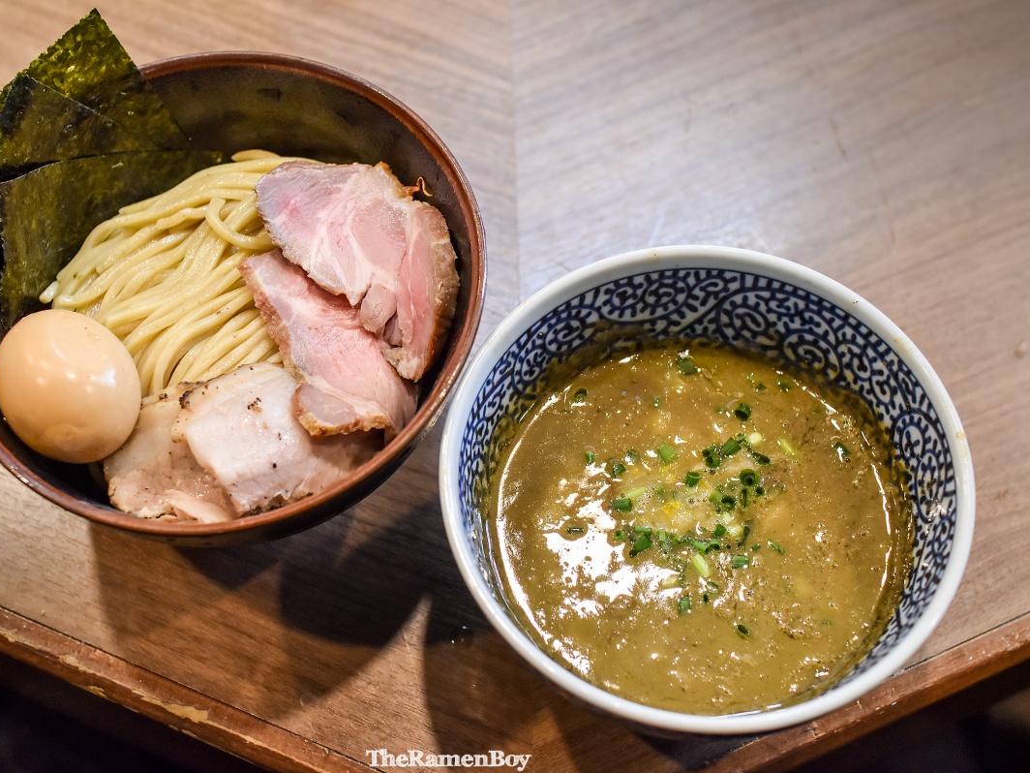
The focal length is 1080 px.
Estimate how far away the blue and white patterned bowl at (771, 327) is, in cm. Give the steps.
Opposite edges: (438, 491), (976, 491)
Actual size ≈ 17.9 cm
Apparent size = 976 - 438 = 538 px
Depth = focal length * actual size / apparent size = 1080 * 17.9 / 538 = 35.9 cm
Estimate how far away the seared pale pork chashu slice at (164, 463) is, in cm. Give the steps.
Opposite edges: (167, 388), (214, 522)
Actual size ≈ 4.9 cm
Apparent size = sqrt((214 - 167)^2 + (522 - 388)^2) = 142 px
Depth = focal length * actual size / apparent size = 1080 * 4.9 / 142 = 37.3 cm
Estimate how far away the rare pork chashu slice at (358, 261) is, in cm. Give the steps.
Opposite edges: (270, 171), (441, 346)
Actual size ≈ 9.2 cm
Apparent size = sqrt((441 - 270)^2 + (346 - 171)^2) = 245 px
Depth = focal length * actual size / apparent size = 1080 * 9.2 / 245 = 40.6 cm
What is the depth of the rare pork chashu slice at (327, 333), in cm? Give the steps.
Opposite edges: (254, 256), (388, 439)
Actual size ≈ 8.3 cm
Apparent size = sqrt((388 - 254)^2 + (439 - 256)^2) = 227 px
Depth = focal length * actual size / apparent size = 1080 * 8.3 / 227 = 39.5 cm
